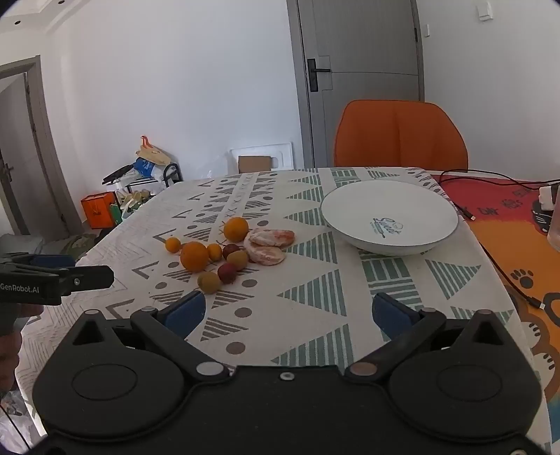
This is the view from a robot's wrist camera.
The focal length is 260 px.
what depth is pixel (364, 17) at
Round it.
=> 123 centimetres.
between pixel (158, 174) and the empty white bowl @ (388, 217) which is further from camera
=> Pixel (158, 174).
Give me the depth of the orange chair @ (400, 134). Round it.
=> 80 centimetres.
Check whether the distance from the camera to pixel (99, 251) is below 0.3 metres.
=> Nope.
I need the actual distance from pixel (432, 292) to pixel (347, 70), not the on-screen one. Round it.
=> 165 centimetres.
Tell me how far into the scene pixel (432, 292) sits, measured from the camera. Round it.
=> 26 centimetres.
